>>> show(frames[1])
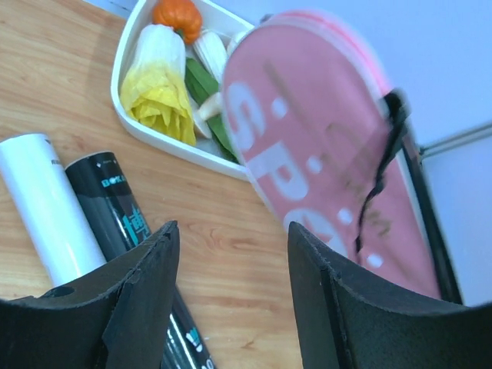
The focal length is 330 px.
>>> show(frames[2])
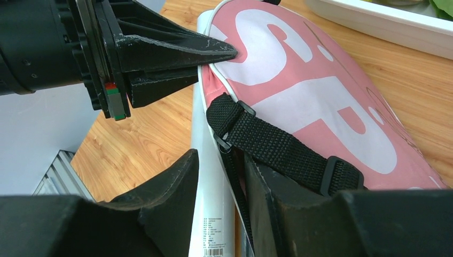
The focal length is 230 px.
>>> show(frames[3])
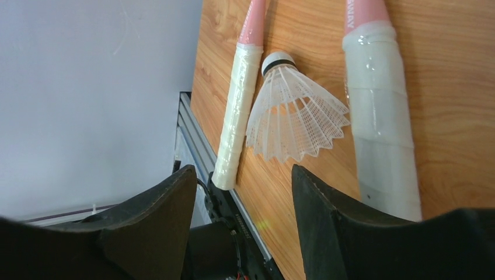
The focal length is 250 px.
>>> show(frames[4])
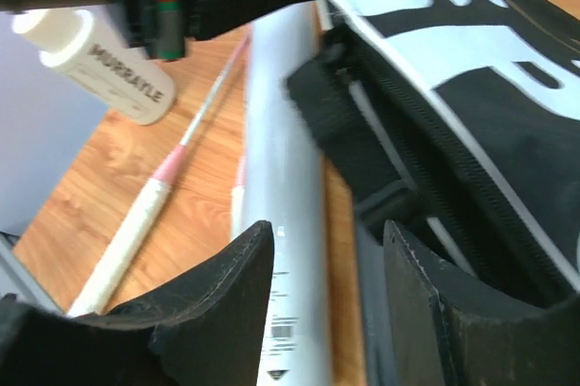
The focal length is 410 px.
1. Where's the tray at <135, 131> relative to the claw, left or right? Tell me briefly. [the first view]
Left, I think.
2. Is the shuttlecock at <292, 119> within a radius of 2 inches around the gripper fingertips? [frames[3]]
No.
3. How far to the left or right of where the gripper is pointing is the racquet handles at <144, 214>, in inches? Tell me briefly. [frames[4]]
7.1 inches to the left, approximately.
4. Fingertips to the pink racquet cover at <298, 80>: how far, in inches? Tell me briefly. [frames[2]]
Around 3.0 inches, I'd say.
